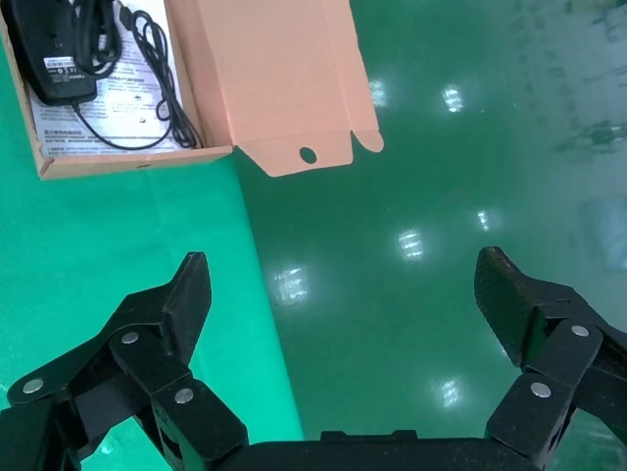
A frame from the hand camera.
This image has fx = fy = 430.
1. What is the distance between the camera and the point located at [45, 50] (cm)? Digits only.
38.6
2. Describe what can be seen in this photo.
An open brown box holding a black power adapter, coiled black cables and a printed sheet sits at the top left on a bright green surface. To the right is a shiny, darker green floor with light reflections. Two black gripper fingers reach in from the bottom corners.
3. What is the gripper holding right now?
The gripper is open and isn't holding anything.
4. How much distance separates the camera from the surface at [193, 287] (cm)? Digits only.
12.9
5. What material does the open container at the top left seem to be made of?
Brown cardboard
